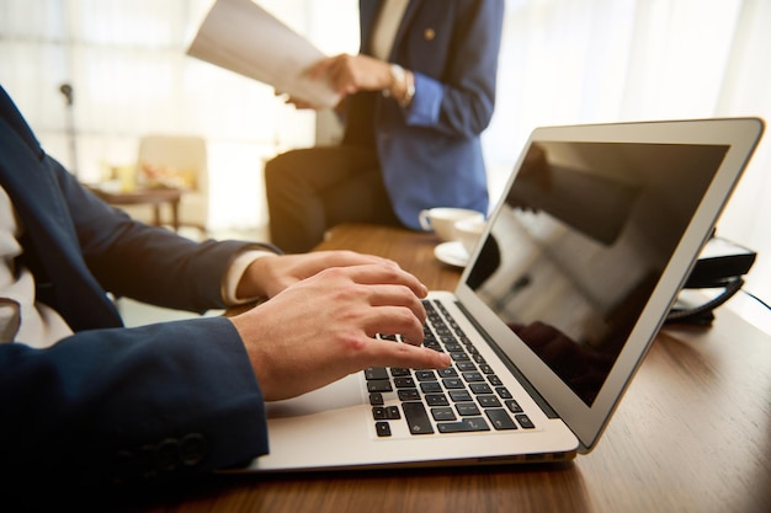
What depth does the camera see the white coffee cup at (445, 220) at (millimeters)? The distance from the camera to the white coffee cup at (445, 220) is 858 mm.
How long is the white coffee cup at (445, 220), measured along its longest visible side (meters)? Taking its longest dimension, the white coffee cup at (445, 220) measures about 0.109 m.
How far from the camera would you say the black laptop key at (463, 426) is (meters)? The distance between the lens and the black laptop key at (463, 426) is 0.319 m.
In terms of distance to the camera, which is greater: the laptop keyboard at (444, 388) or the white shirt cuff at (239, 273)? Of the laptop keyboard at (444, 388) and the white shirt cuff at (239, 273), the more remote from the camera is the white shirt cuff.
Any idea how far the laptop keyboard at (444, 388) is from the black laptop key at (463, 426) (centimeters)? A straight line from the laptop keyboard at (444, 388) to the black laptop key at (463, 426) would be 4.5 cm long.
